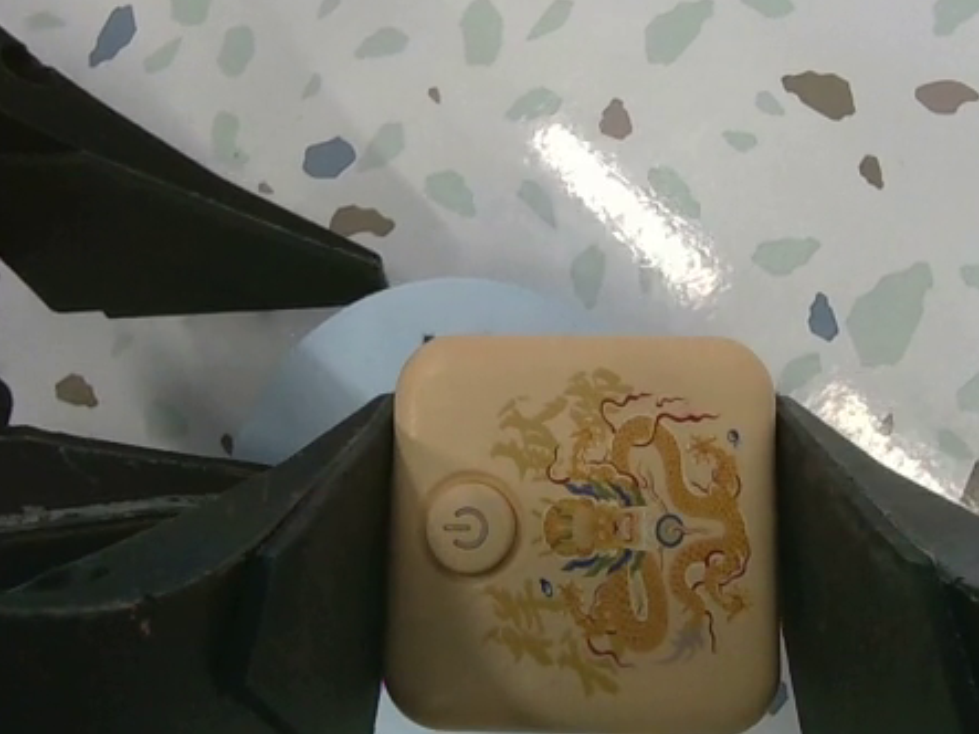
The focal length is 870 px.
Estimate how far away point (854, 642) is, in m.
0.097
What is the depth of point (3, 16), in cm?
27.8
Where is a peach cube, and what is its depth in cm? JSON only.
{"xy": [582, 533], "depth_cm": 12.0}
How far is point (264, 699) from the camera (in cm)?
8.3
